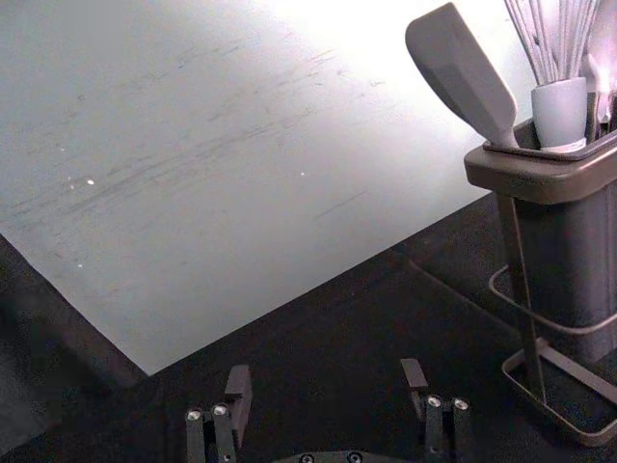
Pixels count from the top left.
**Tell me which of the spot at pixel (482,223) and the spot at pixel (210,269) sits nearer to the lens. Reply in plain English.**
Comparing how far the spot at pixel (482,223) and the spot at pixel (210,269) are from the camera, the nearer is the spot at pixel (482,223).

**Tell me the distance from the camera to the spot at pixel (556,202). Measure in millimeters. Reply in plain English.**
The spot at pixel (556,202) is at a depth of 144 millimeters.

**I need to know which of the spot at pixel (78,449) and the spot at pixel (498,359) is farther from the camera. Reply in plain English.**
Ranking the spot at pixel (78,449) and the spot at pixel (498,359) by depth, the farther comes out as the spot at pixel (78,449).

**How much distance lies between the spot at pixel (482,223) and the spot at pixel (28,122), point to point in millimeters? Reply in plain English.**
The segment joining the spot at pixel (482,223) and the spot at pixel (28,122) has a length of 620 millimeters.

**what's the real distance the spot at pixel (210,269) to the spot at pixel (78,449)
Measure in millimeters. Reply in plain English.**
The real-world distance between the spot at pixel (210,269) and the spot at pixel (78,449) is approximately 370 millimeters.

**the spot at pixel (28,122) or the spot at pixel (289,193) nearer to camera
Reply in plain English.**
Looking at the spot at pixel (28,122) and the spot at pixel (289,193), the camera sits closer to the spot at pixel (28,122).

